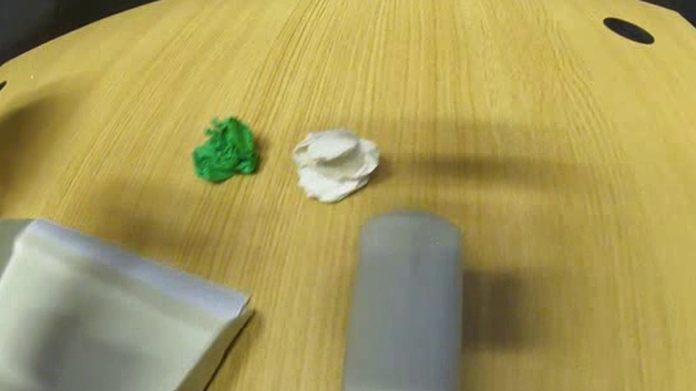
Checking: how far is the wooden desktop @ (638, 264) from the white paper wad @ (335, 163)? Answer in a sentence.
In the real scene, the wooden desktop @ (638, 264) and the white paper wad @ (335, 163) are separated by 17.6 centimeters, point to point.
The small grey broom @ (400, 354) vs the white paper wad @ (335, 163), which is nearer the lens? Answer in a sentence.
Looking at the small grey broom @ (400, 354) and the white paper wad @ (335, 163), what sits nearer the lens is the small grey broom.
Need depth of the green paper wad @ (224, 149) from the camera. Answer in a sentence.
The distance between the lens and the green paper wad @ (224, 149) is 23.6 centimeters.
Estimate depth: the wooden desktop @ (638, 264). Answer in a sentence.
The estimated depth of the wooden desktop @ (638, 264) from the camera is 18.4 centimeters.
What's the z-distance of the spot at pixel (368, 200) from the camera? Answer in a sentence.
In camera coordinates, the spot at pixel (368, 200) has a depth of 22.4 centimeters.
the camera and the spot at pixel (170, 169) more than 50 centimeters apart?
nope
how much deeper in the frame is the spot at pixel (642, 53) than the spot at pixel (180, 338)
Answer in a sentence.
Seen from the camera, the spot at pixel (642, 53) lies further off than the spot at pixel (180, 338) by about 12.9 centimeters.
